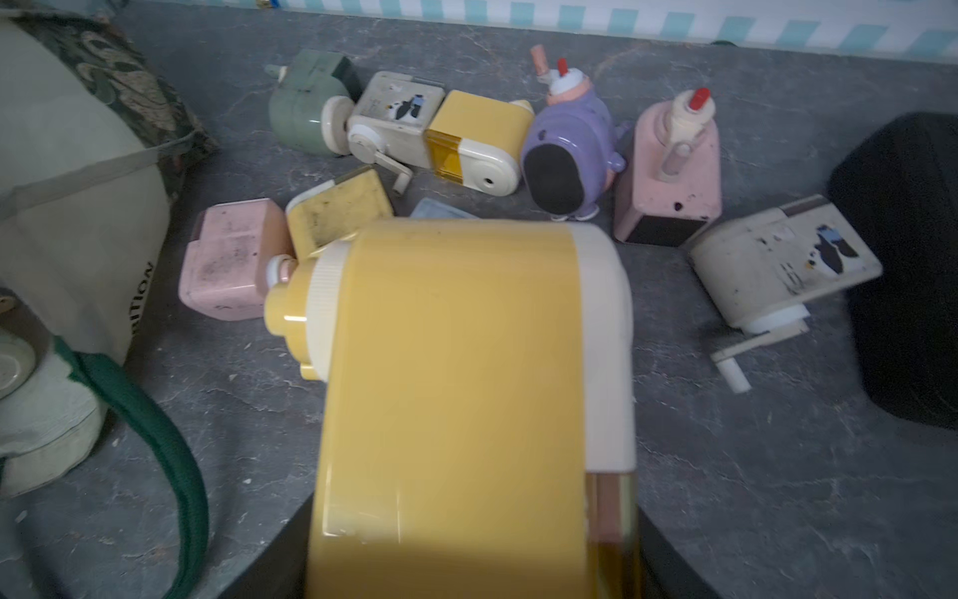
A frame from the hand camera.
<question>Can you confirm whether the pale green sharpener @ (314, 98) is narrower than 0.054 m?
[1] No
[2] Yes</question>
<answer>[1] No</answer>
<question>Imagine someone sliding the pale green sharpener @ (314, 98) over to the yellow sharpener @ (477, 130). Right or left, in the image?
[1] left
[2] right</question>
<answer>[2] right</answer>
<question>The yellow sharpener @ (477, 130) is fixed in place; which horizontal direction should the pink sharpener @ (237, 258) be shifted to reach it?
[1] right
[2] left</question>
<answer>[1] right</answer>
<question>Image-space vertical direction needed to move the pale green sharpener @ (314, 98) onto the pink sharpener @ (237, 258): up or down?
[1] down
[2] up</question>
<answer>[1] down</answer>
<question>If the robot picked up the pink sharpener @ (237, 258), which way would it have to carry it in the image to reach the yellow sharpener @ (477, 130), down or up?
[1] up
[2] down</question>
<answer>[1] up</answer>
